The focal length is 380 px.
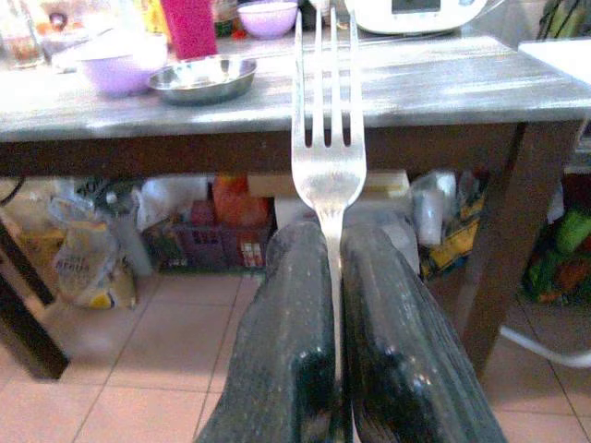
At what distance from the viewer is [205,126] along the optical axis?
18.06 inches

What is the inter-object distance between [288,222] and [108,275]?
56.8cm

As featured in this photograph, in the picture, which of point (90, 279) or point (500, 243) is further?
point (90, 279)

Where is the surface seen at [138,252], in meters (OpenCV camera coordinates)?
(-0.510, 0.115, 1.195)

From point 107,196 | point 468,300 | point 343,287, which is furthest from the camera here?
point 107,196

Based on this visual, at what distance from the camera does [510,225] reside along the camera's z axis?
53.1 cm

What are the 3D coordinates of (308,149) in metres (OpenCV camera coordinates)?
(0.004, -0.022, 0.122)

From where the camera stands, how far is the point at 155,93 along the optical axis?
0.557m

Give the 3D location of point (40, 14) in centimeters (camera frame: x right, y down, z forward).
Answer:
(-67.0, -52.9, 97.0)

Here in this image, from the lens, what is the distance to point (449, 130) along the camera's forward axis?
1.518 ft

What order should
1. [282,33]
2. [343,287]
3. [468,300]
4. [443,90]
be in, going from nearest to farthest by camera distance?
[343,287]
[443,90]
[468,300]
[282,33]

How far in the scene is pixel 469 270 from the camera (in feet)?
2.083

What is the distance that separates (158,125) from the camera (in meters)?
0.464

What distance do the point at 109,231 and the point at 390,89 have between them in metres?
0.880

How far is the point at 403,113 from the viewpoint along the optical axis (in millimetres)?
426

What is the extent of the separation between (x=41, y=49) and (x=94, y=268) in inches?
23.17

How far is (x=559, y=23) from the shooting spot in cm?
86.4

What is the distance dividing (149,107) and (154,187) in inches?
27.56

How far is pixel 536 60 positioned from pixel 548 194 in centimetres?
21.2

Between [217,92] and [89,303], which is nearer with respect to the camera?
[217,92]

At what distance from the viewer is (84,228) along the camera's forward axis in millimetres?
1004

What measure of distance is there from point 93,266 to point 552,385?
124.0 centimetres

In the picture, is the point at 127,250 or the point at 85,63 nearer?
the point at 85,63
